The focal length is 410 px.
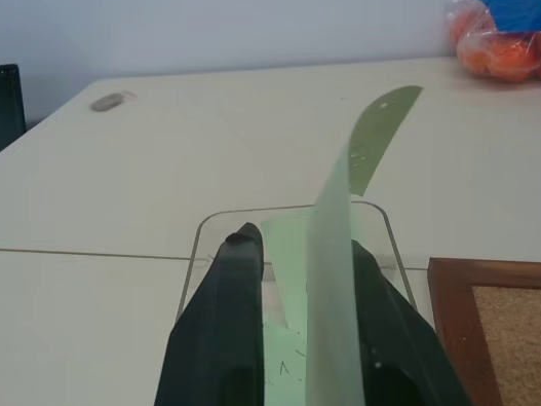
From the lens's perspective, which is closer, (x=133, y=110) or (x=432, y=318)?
(x=432, y=318)

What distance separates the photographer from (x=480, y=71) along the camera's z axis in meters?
0.474

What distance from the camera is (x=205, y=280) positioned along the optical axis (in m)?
0.077

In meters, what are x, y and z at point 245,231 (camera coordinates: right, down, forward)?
(-0.006, 0.007, 0.097)

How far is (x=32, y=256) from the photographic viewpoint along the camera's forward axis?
12.92 inches

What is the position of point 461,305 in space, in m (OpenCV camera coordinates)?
(0.101, 0.055, 0.216)

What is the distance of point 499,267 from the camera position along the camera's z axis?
233 millimetres

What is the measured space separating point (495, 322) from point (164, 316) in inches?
7.42

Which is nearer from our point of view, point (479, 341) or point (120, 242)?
point (479, 341)

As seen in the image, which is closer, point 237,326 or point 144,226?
point 237,326

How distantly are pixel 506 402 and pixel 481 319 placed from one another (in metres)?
0.044

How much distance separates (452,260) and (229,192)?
0.653 ft

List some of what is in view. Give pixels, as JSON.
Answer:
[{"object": "green note", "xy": [340, 297]}]

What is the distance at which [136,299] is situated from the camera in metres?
0.271

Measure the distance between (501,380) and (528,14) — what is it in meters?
0.424

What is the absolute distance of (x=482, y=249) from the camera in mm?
277

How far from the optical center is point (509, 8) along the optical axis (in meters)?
0.459

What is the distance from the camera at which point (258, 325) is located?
6.2cm
